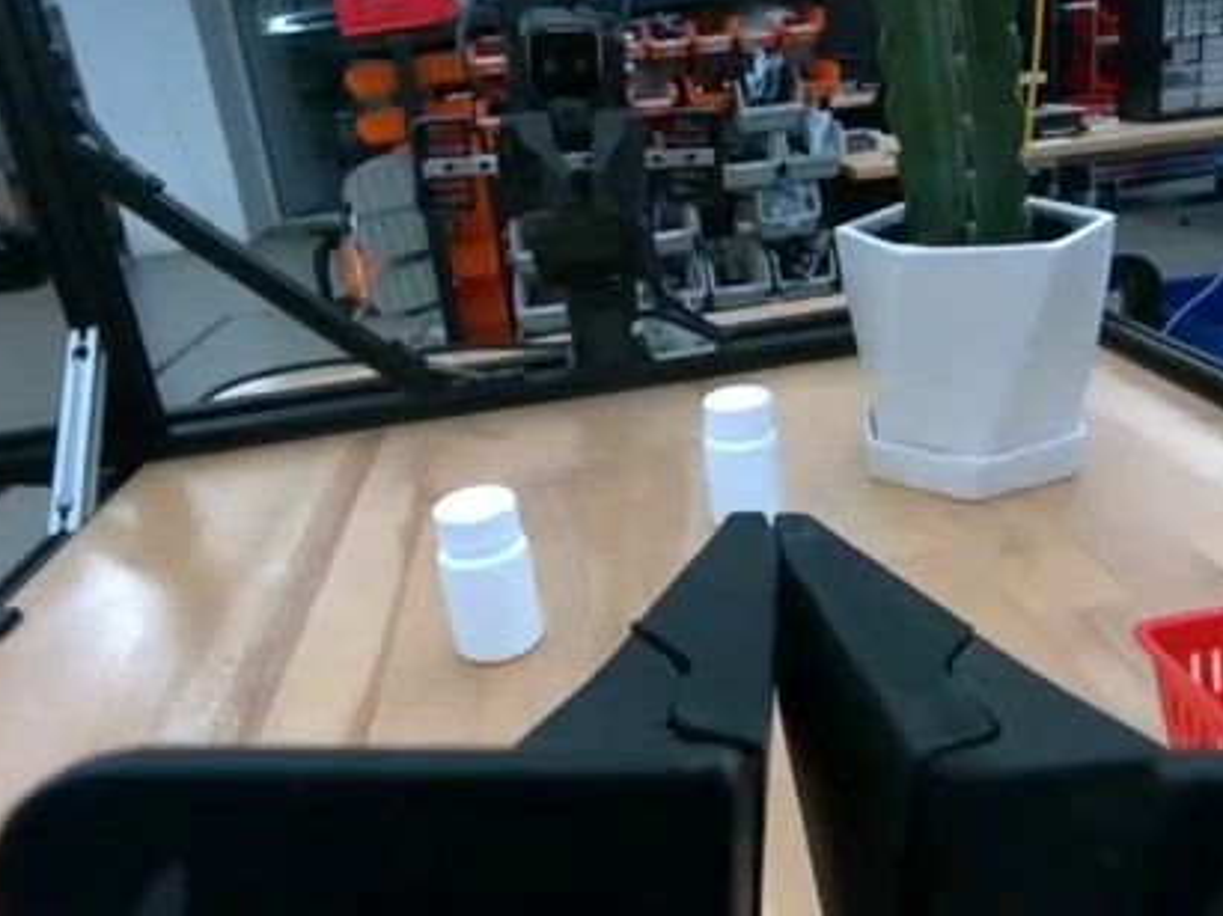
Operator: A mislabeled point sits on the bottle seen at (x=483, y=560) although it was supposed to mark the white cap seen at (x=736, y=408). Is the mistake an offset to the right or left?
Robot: Left.
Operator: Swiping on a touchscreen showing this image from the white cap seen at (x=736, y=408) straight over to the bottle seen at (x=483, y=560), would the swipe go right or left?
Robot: Left.
